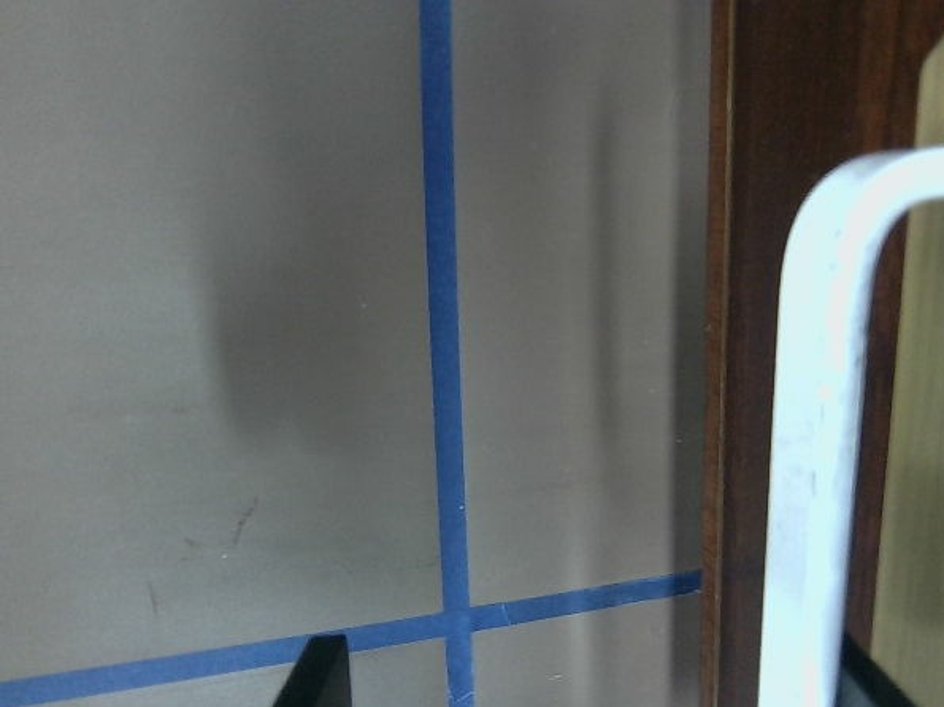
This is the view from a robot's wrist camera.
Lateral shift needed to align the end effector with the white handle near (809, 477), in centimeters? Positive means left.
-4
